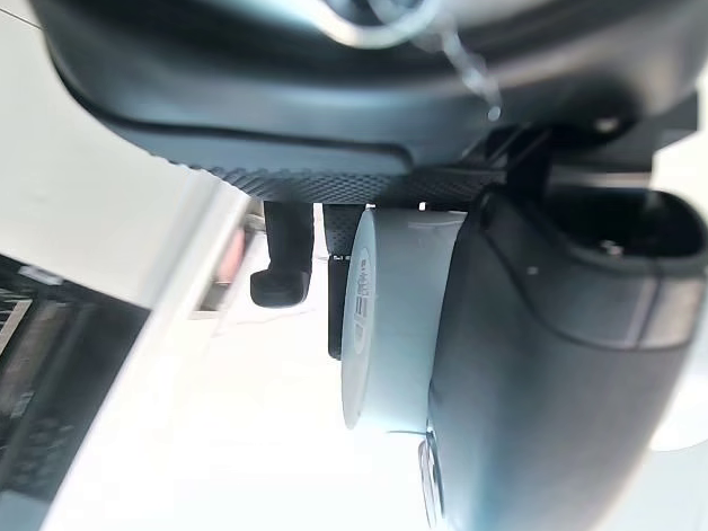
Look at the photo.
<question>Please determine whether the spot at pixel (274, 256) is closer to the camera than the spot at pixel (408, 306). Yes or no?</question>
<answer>no</answer>
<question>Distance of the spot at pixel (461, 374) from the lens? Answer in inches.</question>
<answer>2.4 inches</answer>
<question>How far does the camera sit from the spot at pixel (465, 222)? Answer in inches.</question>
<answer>2.6 inches</answer>
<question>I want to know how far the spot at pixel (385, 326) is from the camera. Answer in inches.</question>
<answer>2.9 inches</answer>
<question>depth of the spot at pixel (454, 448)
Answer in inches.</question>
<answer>2.4 inches</answer>
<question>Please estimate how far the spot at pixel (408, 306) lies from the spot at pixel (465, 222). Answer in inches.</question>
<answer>0.8 inches</answer>
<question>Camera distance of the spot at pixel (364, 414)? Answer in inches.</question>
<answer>3.0 inches</answer>
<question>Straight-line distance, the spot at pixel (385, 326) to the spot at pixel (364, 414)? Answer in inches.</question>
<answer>0.9 inches</answer>
